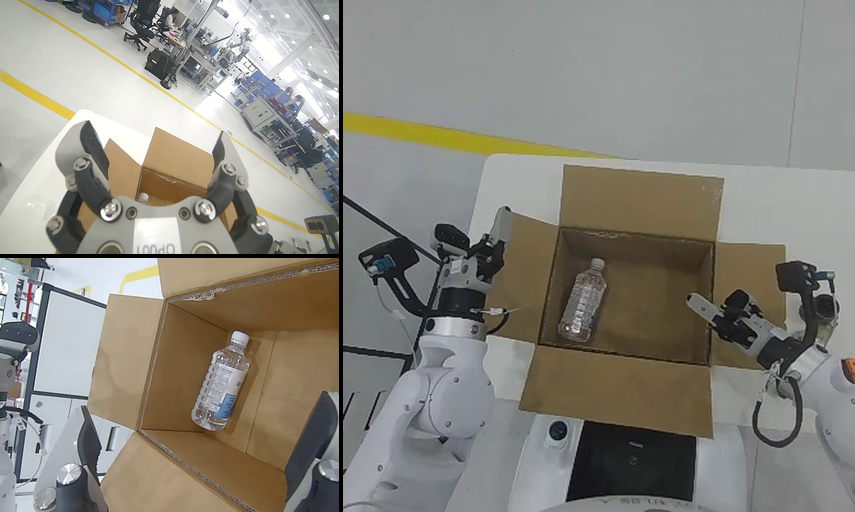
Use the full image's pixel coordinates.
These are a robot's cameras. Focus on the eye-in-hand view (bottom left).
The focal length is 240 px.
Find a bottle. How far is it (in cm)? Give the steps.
Pixel: (223, 383)
Opposite edges: (204, 428), (242, 332)
Span in the image = sqrt((242 - 204)**2 + (428 - 332)**2) = 103 px
True span ~ 18.4 cm
Distance = focal length * true span / span in the image = 240 * 18.4 / 103 = 42.9 cm
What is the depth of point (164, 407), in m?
0.43
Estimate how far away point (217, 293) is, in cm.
30.8
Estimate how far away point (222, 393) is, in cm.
41.9
